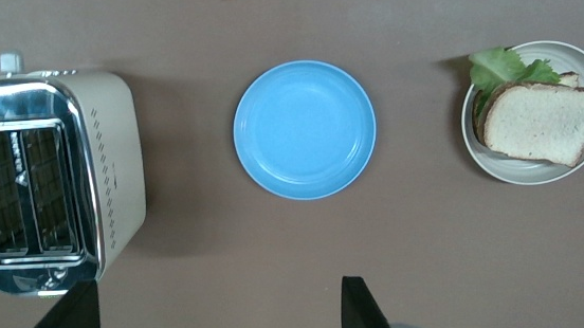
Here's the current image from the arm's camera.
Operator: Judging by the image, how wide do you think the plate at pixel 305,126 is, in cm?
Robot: Somewhere near 20.0cm.
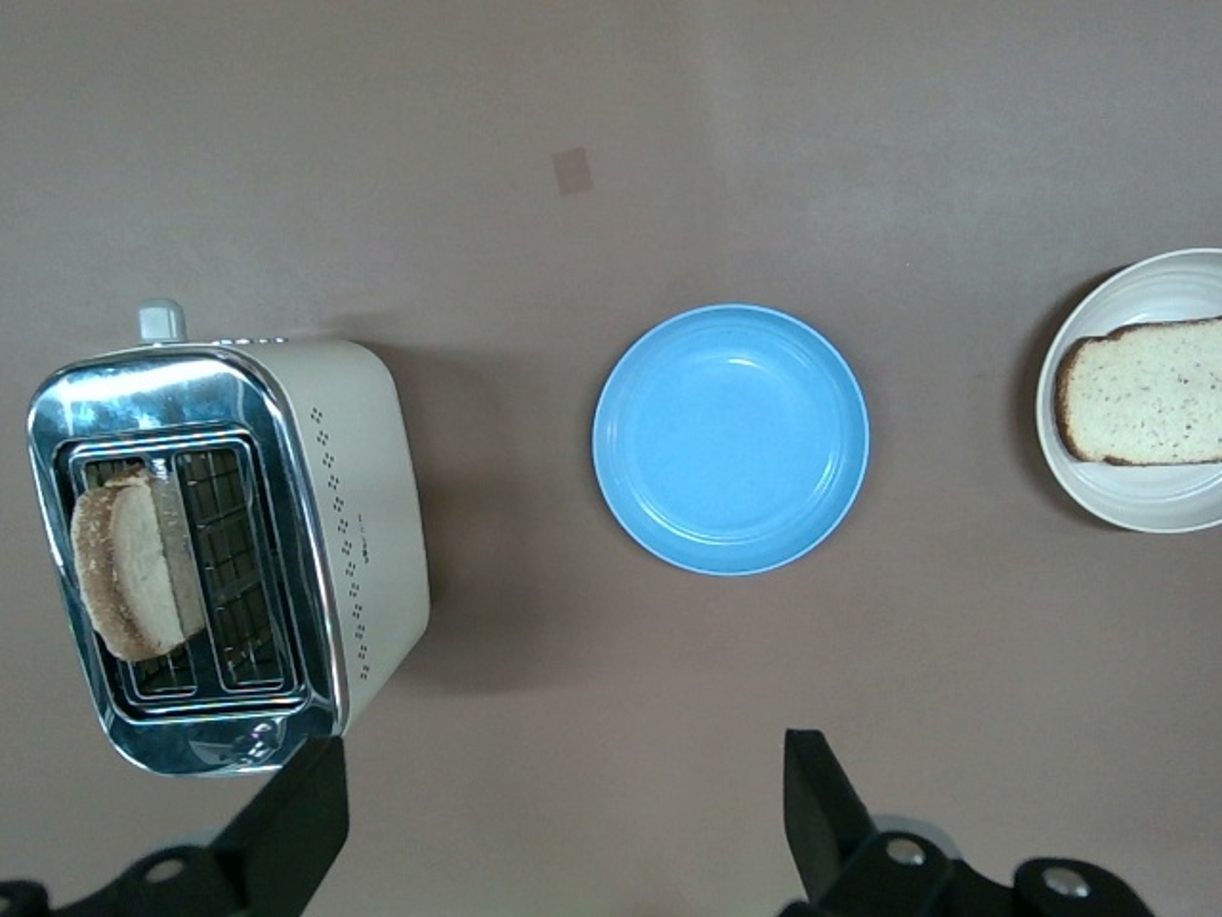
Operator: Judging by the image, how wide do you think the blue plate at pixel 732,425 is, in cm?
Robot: Somewhere near 19.9cm.
